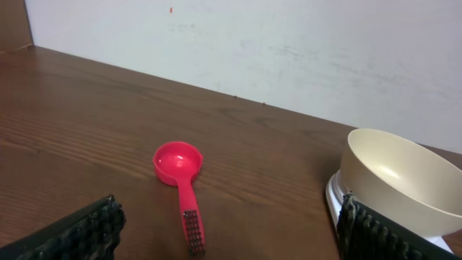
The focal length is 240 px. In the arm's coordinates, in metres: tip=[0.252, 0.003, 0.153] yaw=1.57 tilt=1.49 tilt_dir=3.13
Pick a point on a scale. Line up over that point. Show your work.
Scale: at (336, 191)
Spot straight below the gripper: below the image
Error right in the image ≈ 0.182 m
Error up in the image ≈ 0.180 m
Image right, in the arm's axes = (cos(yaw), sin(yaw)) = (cos(1.57), sin(1.57)) = (0.001, 1.000)
Image up, in the arm's axes = (-sin(yaw), cos(yaw)) = (-1.000, 0.001)
Move = error right · image right + error up · image up = 0.182 · (0.001, 1.000) + 0.180 · (-1.000, 0.001) = (-0.180, 0.182) m
New position = tip + move = (0.252, 0.003) + (-0.180, 0.182) = (0.072, 0.185) m
Length of the move = √((-0.180)² + 0.182²) = 0.256 m
Lined up before moving (within 0.02 m)? 0.256 ≥ 0.02, so no
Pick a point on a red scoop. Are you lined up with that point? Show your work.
Red scoop: at (177, 159)
Spot straight below the gripper: below the image
Error right in the image ≈ -0.050 m
Error up in the image ≈ 0.206 m
Image right, in the arm's axes = (cos(yaw), sin(yaw)) = (cos(1.57), sin(1.57)) = (0.001, 1.000)
Image up, in the arm's axes = (-sin(yaw), cos(yaw)) = (-1.000, 0.001)
Move = error right · image right + error up · image up = -0.050 · (0.001, 1.000) + 0.206 · (-1.000, 0.001) = (-0.206, -0.050) m
New position = tip + move = (0.252, 0.003) + (-0.206, -0.050) = (0.046, -0.047) m
Length of the move = √((-0.206)² + (-0.050)²) = 0.212 m
Lined up (within 0.02 m)? 0.212 ≥ 0.02, so no
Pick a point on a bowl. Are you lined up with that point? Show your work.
Bowl: at (401, 180)
Spot straight below the gripper: below the image
Error right in the image ≈ 0.300 m
Error up in the image ≈ 0.213 m
Image right, in the arm's axes = (cos(yaw), sin(yaw)) = (cos(1.57), sin(1.57)) = (0.001, 1.000)
Image up, in the arm's axes = (-sin(yaw), cos(yaw)) = (-1.000, 0.001)
Move = error right · image right + error up · image up = 0.300 · (0.001, 1.000) + 0.213 · (-1.000, 0.001) = (-0.213, 0.300) m
New position = tip + move = (0.252, 0.003) + (-0.213, 0.300) = (0.039, 0.303) m
Length of the move = √((-0.213)² + 0.300²) = 0.368 m
Lined up (within 0.02 m)? 0.368 ≥ 0.02, so no
